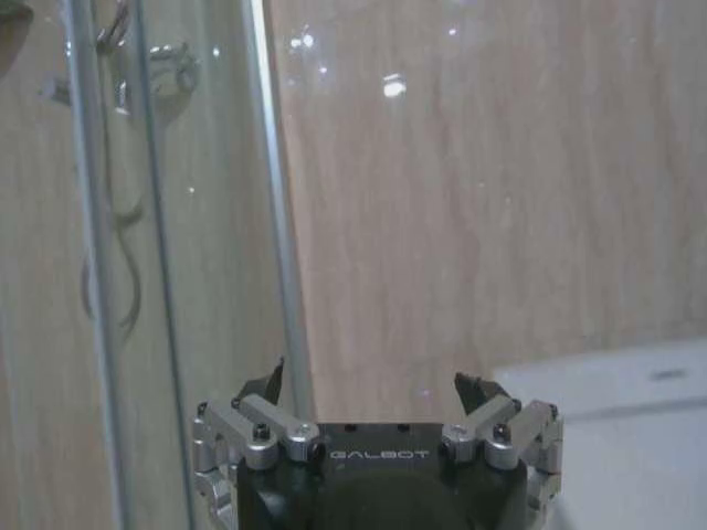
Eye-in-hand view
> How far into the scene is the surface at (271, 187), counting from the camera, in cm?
77.6
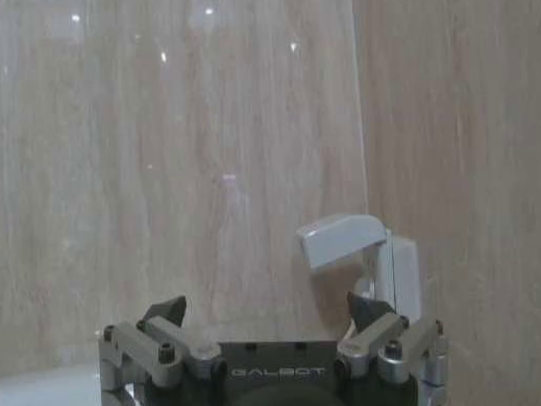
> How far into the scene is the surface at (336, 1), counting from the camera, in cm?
64.9
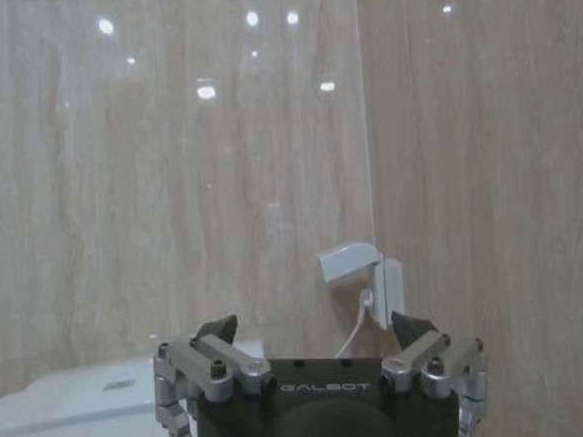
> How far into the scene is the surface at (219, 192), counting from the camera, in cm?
74.2
